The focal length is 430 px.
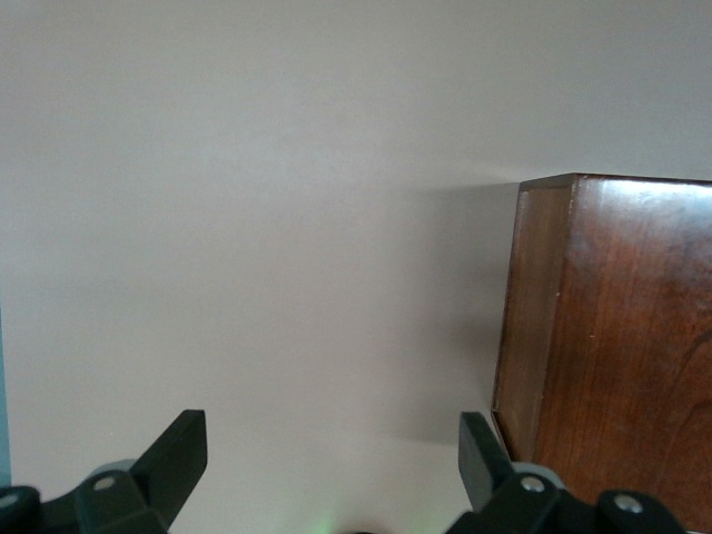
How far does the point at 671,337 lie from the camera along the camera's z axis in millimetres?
402

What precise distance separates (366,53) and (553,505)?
614 mm

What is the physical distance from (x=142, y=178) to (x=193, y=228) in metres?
0.110

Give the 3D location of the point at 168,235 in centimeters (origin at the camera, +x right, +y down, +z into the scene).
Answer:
(-30.1, -5.8, 67.7)

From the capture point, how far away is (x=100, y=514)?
0.099 meters

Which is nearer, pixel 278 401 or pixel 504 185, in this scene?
pixel 504 185

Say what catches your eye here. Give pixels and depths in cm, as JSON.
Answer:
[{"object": "box", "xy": [612, 346], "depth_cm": 41.0}]

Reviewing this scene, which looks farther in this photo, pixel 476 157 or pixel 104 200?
pixel 104 200

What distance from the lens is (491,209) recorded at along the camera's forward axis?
60.9cm

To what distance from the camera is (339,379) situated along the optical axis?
67.8 centimetres

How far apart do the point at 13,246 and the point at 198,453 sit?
77.7 cm

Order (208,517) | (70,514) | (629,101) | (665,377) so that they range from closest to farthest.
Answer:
(70,514)
(665,377)
(629,101)
(208,517)

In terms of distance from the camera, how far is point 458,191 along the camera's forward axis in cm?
61.1

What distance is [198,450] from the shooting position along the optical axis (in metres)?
0.149

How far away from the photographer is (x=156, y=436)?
0.737 metres

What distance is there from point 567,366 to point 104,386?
72.4cm

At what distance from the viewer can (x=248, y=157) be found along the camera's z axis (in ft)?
2.105

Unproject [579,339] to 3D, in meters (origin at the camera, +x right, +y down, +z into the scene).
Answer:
(0.211, 0.066, 0.413)
